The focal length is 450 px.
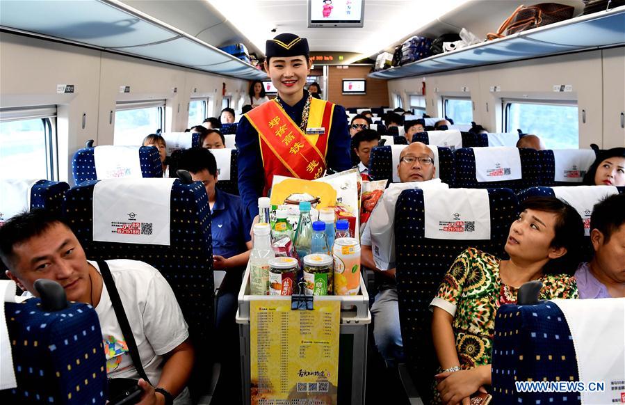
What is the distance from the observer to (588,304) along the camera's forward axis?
97cm

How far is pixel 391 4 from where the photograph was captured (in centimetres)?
784

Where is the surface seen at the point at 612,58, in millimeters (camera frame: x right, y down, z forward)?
(3211, -1542, 4844)

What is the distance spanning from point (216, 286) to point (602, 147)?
15.8 ft

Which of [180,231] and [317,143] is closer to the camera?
[180,231]

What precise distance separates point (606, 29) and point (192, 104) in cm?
945

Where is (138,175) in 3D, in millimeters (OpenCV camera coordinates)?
(-1566, -240, 4066)

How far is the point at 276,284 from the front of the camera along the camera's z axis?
58.7 inches

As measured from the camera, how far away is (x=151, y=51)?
564cm

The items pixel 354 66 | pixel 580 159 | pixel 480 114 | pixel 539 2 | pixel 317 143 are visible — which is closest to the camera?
pixel 317 143

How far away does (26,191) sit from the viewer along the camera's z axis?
7.30 feet

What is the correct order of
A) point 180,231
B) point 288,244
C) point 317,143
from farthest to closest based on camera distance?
point 317,143 > point 180,231 > point 288,244

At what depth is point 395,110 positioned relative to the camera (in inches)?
522

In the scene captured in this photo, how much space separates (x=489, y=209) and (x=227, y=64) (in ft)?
24.4

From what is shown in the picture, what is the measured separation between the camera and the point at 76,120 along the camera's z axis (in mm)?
4730

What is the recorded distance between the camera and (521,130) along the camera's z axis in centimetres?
720

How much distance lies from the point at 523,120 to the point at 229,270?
22.0 feet

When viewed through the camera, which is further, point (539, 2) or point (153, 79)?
point (153, 79)

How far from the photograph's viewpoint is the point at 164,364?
1.88 metres

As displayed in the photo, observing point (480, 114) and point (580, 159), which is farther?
point (480, 114)

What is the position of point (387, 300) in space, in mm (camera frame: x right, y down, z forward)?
(457, 599, 2760)

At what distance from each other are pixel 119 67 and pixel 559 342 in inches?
227

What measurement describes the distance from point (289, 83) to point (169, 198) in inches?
35.5
